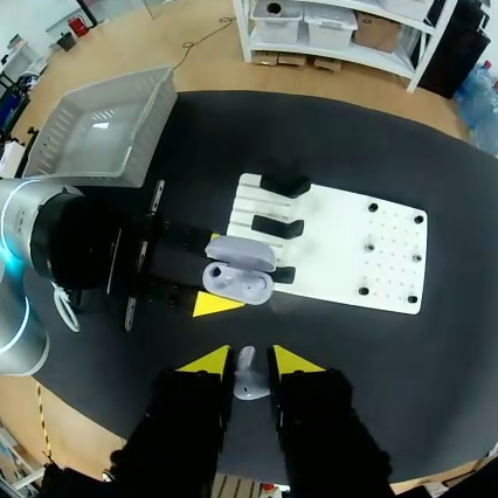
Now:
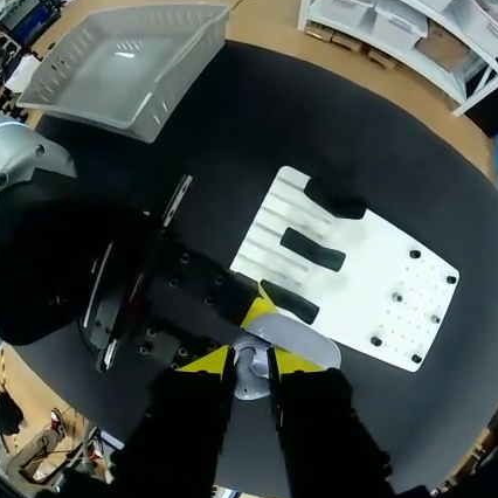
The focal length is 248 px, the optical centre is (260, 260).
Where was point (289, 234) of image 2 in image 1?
[256, 220]
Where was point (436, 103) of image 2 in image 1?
[390, 87]
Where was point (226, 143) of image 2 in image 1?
[196, 170]
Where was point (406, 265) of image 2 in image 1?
[368, 219]
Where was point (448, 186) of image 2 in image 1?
[389, 145]
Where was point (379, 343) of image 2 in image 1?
[366, 291]
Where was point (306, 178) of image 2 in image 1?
[259, 176]
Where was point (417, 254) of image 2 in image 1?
[375, 206]
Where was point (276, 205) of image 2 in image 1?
[244, 204]
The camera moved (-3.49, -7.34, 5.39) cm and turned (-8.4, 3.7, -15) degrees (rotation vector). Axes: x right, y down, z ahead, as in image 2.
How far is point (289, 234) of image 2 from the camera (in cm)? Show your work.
In image 1: (256, 220)
Lens distortion: small
Without the rotation = (256, 220) rotated by (8.4, -3.7, 15) degrees = (255, 180)
Disparity in y = 180 - 234 = -54 px
Pixels from centre = 180 - 260 = -80 px
Depth = (focal length · move down - pixels from centre · move ahead) / disparity = (248 · (-7.34) - (-80) · 5.39) / (-54) = (-1820.32 - (-431.2)) / (-54) = -1389.12 / (-54) = 25.7 cm
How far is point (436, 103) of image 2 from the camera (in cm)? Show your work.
In image 1: (390, 87)
Lens distortion: too large to triangulate
Depth ≈ 103.1 cm
